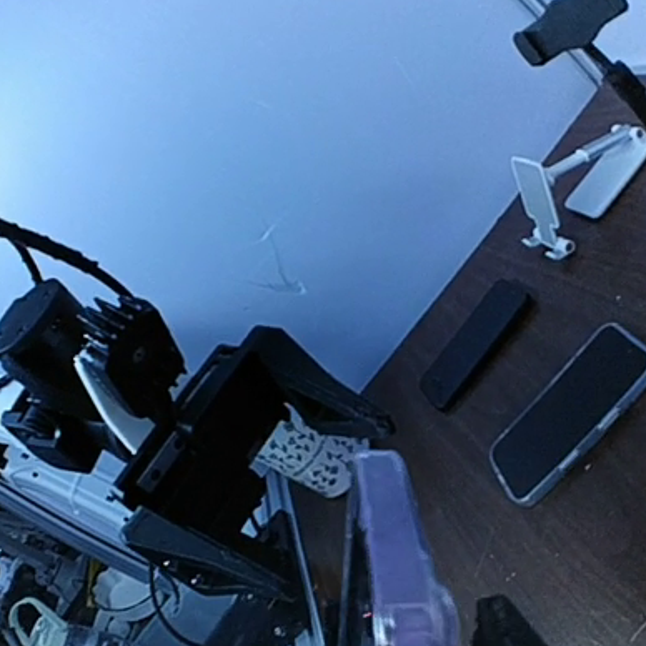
Query: Would a small pan to the right move the phone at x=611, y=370 closer to the edge of the picture?
Result: No
Query: Is the phone lost if only the left half of the frame is kept?
Result: Yes
